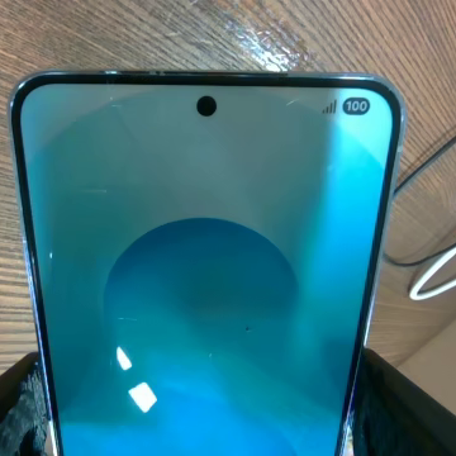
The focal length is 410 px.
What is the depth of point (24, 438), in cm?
7.8
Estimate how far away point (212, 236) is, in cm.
7.9
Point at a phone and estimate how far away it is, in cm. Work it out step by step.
Pixel: (204, 177)
Endpoints: (26, 263), (377, 261)
Apparent size = sqrt((377 - 26)**2 + (263 - 261)**2) = 351 px
Real size ~ 6.9 cm
Distance = focal length * real size / apparent size = 410 * 6.9 / 351 = 8.1 cm
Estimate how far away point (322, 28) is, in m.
0.168
